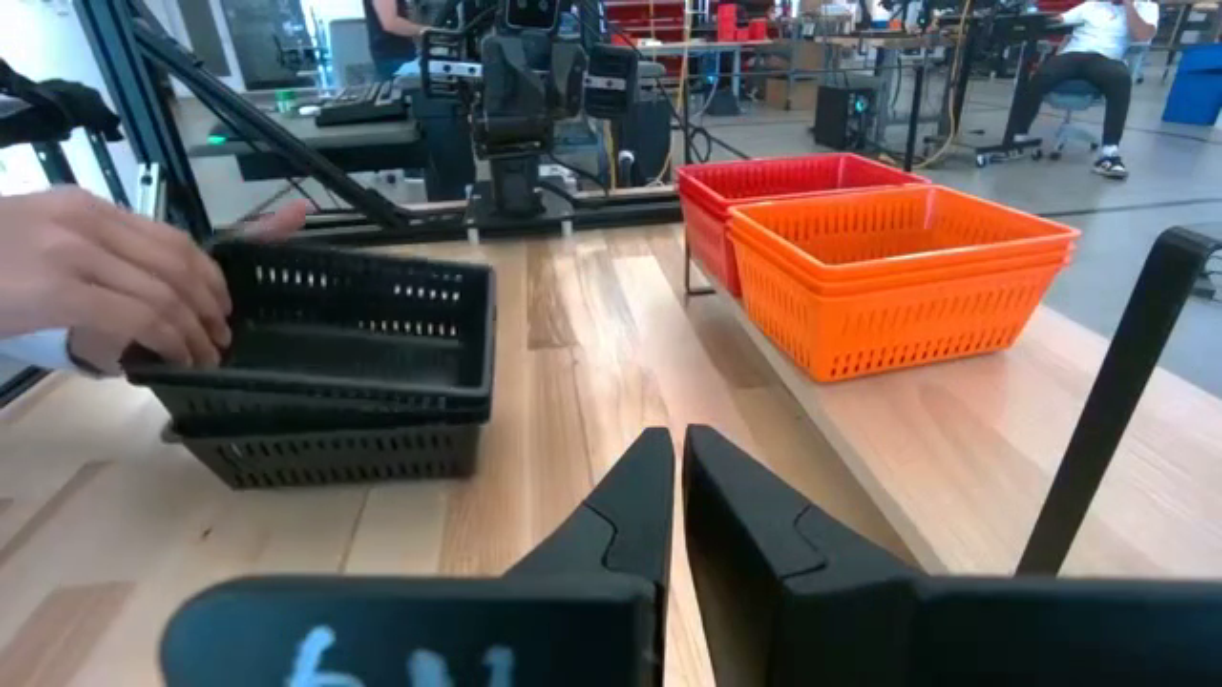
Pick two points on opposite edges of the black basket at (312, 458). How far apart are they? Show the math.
True span ≈ 14.3 cm
Edges: (197, 457), (476, 457)
Span in the image = 476 - 197 = 279 px
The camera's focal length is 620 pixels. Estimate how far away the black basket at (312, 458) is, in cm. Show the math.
Distance from the camera = focal length · true span / span in the image = 620 · 14.3 / 279 = 31.8 cm
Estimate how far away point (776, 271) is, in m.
0.36
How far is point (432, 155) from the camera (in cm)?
116.0
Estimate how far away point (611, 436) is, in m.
0.39
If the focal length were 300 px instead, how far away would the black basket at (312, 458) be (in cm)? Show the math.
Distance from the camera = focal length · true span / span in the image = 300 · 14.3 / 279 = 15.4 cm
